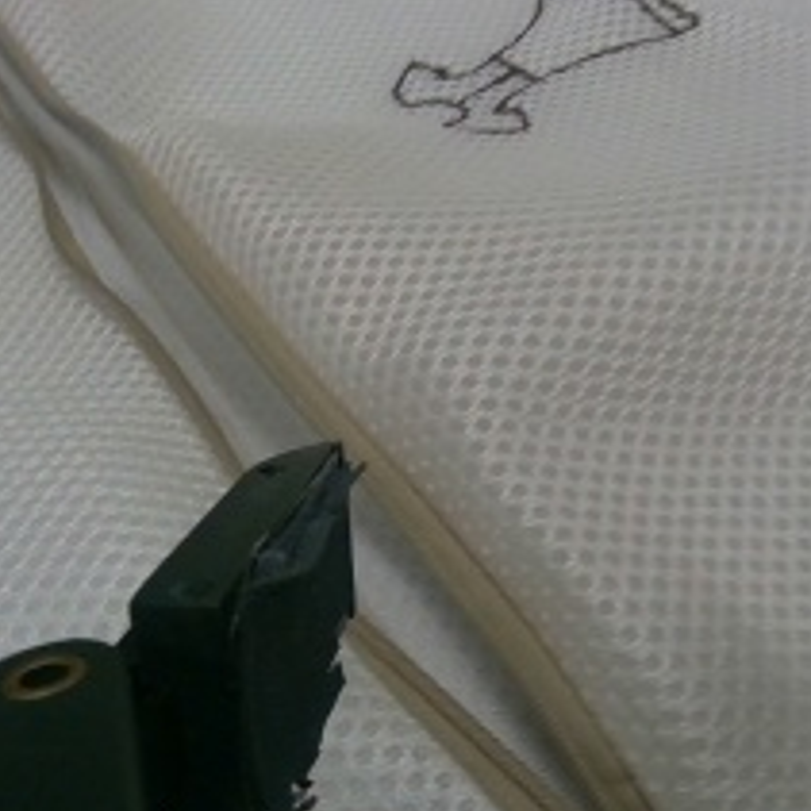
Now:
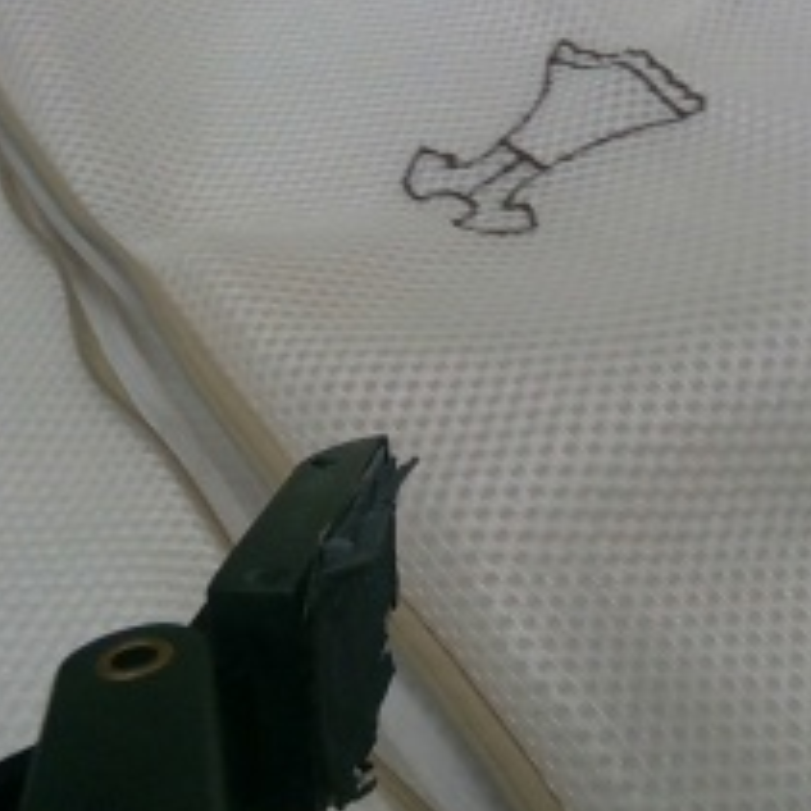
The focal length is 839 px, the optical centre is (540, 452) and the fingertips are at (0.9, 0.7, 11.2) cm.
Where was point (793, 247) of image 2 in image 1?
[793, 146]
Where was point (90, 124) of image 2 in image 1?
[70, 25]
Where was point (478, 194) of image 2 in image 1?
[470, 101]
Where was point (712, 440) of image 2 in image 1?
[712, 308]
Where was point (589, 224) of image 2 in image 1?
[583, 126]
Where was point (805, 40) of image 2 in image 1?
out of view
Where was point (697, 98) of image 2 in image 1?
[691, 16]
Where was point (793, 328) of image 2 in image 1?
[794, 211]
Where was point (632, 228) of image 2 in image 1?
[627, 129]
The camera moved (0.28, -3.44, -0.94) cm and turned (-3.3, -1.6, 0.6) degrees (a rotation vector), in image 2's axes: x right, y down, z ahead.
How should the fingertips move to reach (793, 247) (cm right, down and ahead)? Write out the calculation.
In image 1: (793, 146)
Lens distortion: small
Without the rotation = (793, 146) rotated by (3.3, 1.6, -0.6) degrees = (821, 84)
Parallax in y = 84 - 247 = -163 px
Pixels from centre = 84 - 452 = -368 px
Depth = (focal length · move down - pixels from centre · move ahead) / parallax = (839 · (-3.44) - (-368) · (-0.94)) / (-163) = (-2886.16 - 345.92) / (-163) = -3232.08 / (-163) = 19.8 cm
Right of the camera = (x - centre x) · depth / focal length = (793 - 540) · 19.8 / 839 = 6.0 cm
Down from the camera = (y - centre y) · depth / focal length = (247 - 452) · 19.8 / 839 = -4.8 cm
Offset = (right, down, depth) - fingertips = (6.0, -4.8, 19.8) - (0.9, 0.7, 11.2) = (5.1, -5.5, 8.6) cm
If I closed now, would that point be between the fingertips? no
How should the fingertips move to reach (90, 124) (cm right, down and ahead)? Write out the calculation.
In image 1: (70, 25)
Lens distortion: small
Without the rotation = (70, 25) rotated by (3.3, 1.6, -0.6) degrees = (81, -26)
Parallax in y = -26 - 124 = -150 px
Pixels from centre = -26 - 452 = -478 px
Depth = (focal length · move down - pixels from centre · move ahead) / parallax = (839 · (-3.44) - (-478) · (-0.94)) / (-150) = (-2886.16 - 449.32) / (-150) = -3335.48 / (-150) = 22.2 cm
Right of the camera ≈ -12.0 cm
Down from the camera ≈ -8.8 cm
Offset = (right, down, depth) - fingertips = (-12.0, -8.8, 22.2) - (0.9, 0.7, 11.2) = (-12.9, -9.5, 11.0) cm
If I closed now, would that point be between the fingertips? no
